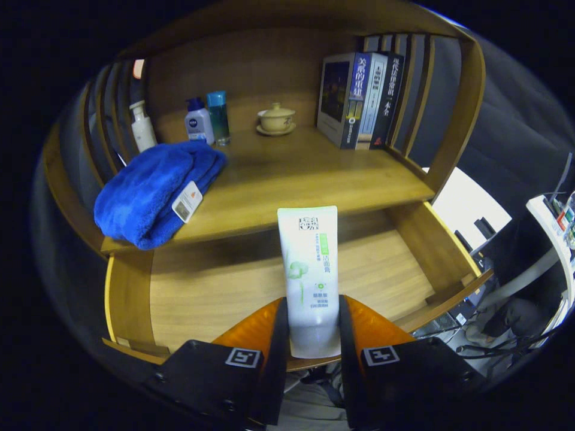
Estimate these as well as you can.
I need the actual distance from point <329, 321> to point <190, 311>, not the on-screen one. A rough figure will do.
28 cm

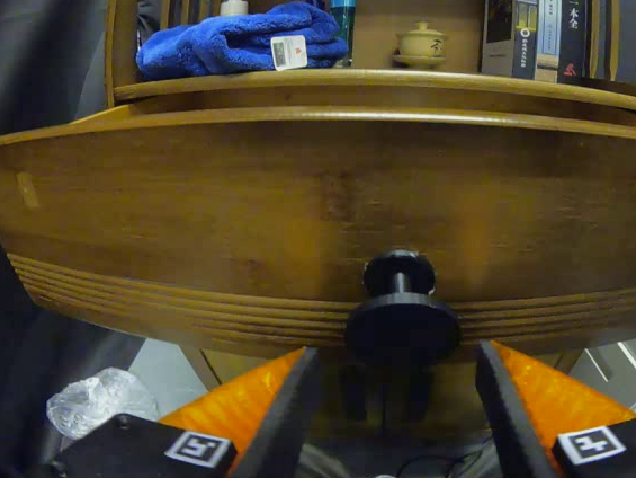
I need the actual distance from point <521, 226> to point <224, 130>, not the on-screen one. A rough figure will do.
13 cm

